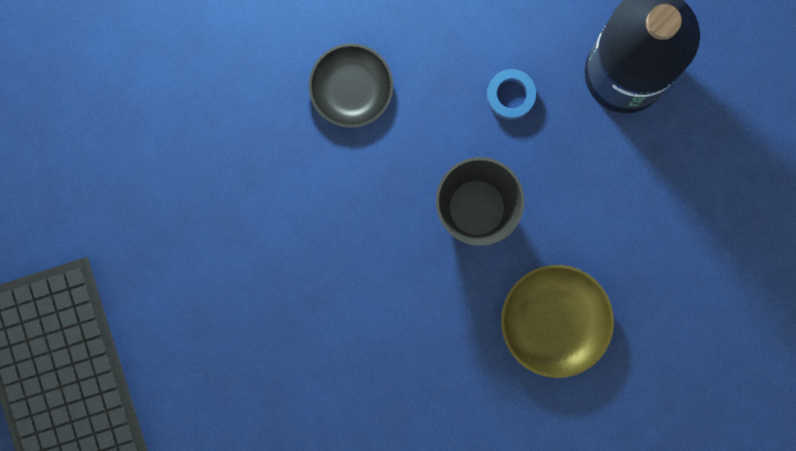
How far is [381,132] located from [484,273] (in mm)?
186

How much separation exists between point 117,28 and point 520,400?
1.905 ft

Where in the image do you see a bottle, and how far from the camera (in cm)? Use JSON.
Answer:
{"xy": [641, 53], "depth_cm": 185.3}

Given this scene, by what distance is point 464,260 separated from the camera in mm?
2103

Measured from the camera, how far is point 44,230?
210.6cm

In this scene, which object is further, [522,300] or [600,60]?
[522,300]

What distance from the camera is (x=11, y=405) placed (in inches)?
81.71

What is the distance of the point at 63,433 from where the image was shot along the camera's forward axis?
6.802 ft

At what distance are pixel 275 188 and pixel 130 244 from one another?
0.16 metres

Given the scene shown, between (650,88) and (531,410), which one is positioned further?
(531,410)

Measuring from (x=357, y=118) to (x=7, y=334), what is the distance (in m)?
0.43

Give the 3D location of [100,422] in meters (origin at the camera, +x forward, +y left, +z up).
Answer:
(2.074, 0.309, -0.204)

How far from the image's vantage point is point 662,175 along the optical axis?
2110mm

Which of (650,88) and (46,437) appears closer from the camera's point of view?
(650,88)

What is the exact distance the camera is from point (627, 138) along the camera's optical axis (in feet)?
6.93

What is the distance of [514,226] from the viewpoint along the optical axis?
2021 mm

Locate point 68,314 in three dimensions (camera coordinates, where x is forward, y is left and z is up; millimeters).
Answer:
(2082, 343, -93)

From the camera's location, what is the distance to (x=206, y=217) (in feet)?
6.91
